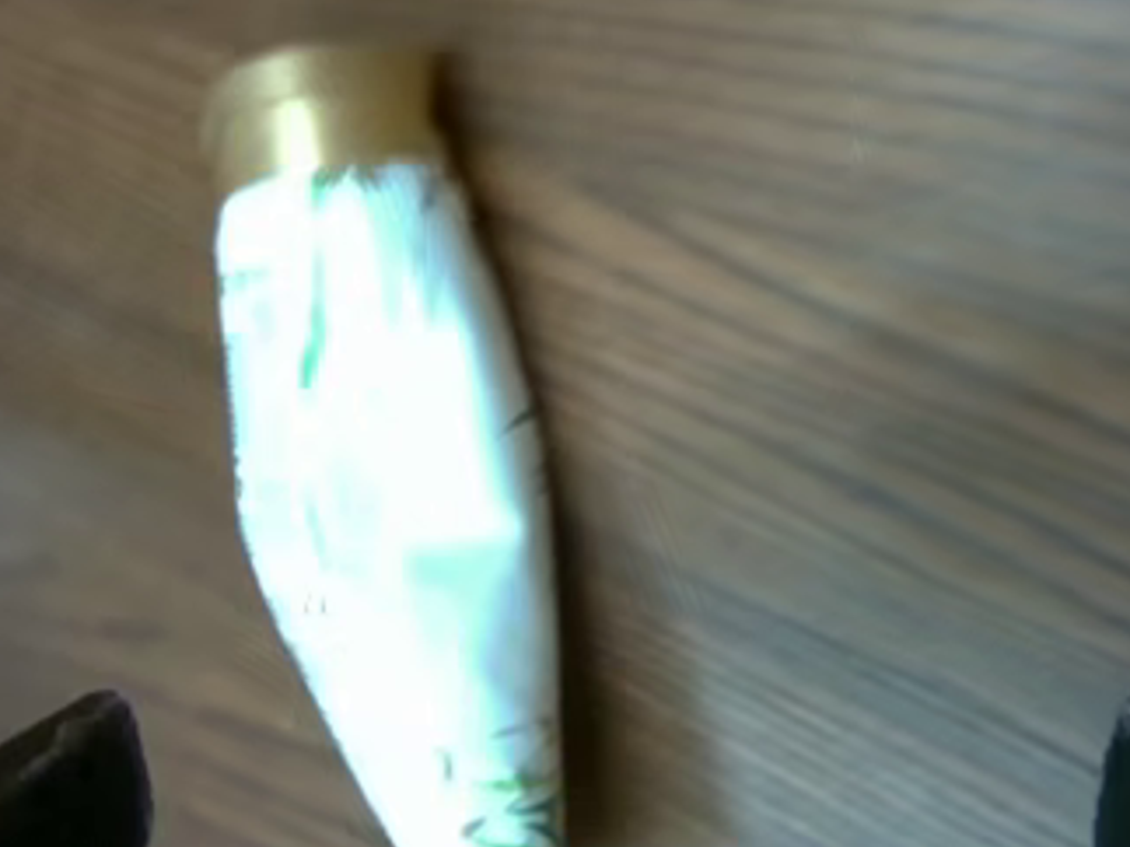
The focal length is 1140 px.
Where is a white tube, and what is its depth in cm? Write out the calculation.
Pixel: (383, 404)
Endpoints: (241, 528), (544, 499)
Span in the image = sqrt((544 - 241)^2 + (528 - 499)^2) = 304 px
Real span ≈ 6.2 cm
Distance from the camera = focal length * real span / span in the image = 1140 * 6.2 / 304 = 23.2 cm
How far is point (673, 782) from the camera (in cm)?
25.6
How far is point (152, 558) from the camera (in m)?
0.323
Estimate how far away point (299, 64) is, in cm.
22.9
